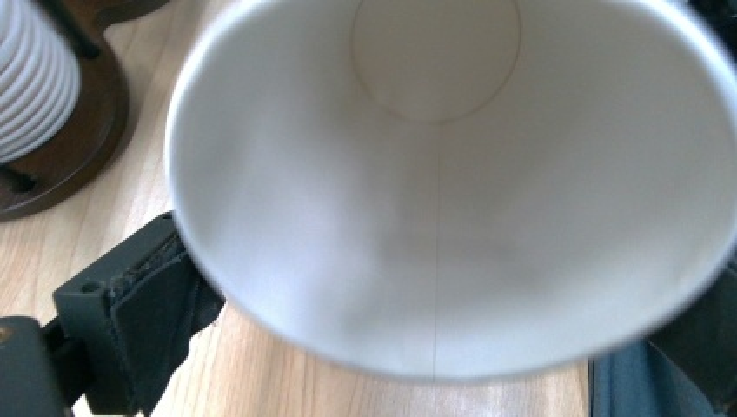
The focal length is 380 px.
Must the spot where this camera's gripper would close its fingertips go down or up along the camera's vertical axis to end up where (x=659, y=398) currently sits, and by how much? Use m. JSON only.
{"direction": "down", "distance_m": 0.082}

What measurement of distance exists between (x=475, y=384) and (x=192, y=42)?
0.216m

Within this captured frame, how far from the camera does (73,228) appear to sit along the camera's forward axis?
0.157 metres

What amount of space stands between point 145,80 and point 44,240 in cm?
8.3

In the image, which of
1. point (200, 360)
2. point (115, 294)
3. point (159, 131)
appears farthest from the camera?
point (159, 131)

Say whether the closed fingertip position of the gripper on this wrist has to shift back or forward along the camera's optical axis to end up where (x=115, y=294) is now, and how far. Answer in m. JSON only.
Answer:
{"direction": "back", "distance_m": 0.055}

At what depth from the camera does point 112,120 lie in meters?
0.162

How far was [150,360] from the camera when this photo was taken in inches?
2.55

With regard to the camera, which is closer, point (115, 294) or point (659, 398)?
point (115, 294)

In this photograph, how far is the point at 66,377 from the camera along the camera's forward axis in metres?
0.054

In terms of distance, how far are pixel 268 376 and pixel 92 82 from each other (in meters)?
0.148

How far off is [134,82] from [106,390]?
0.164m

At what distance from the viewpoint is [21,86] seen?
0.131m

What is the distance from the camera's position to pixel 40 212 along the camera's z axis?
15.6 cm

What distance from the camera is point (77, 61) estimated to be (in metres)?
0.162

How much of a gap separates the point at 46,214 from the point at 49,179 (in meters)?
0.017

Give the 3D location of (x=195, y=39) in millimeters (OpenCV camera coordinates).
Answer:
(-87, -86, 190)

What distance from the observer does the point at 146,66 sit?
18.2 centimetres

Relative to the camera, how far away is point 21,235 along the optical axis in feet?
0.500

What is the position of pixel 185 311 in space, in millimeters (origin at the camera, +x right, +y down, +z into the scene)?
(-35, 20, 72)

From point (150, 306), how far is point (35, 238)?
0.134m

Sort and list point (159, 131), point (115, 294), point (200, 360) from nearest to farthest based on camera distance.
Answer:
1. point (115, 294)
2. point (200, 360)
3. point (159, 131)

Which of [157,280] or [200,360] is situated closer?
[157,280]

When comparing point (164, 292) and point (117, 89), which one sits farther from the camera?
point (117, 89)

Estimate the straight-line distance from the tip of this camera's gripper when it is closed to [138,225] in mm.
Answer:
120

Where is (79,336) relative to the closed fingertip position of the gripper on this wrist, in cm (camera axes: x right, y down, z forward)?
(-5.5, 1.3, -5.5)

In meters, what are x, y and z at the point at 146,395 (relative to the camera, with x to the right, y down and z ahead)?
(-0.038, 0.032, 0.064)
